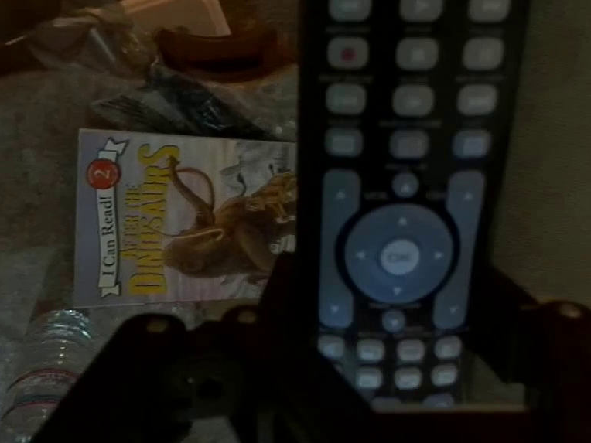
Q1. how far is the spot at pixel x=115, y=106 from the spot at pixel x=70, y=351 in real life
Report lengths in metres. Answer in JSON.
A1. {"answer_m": 0.228}

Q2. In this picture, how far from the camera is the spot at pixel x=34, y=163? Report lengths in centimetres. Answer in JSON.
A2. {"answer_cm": 46.8}

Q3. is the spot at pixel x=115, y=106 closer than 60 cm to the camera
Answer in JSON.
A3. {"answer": true}

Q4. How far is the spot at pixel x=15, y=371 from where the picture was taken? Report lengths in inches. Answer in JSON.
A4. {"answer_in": 20.6}

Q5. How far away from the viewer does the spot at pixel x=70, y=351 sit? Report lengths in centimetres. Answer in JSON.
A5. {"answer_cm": 50.8}

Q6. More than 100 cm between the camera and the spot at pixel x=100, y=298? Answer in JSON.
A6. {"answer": false}

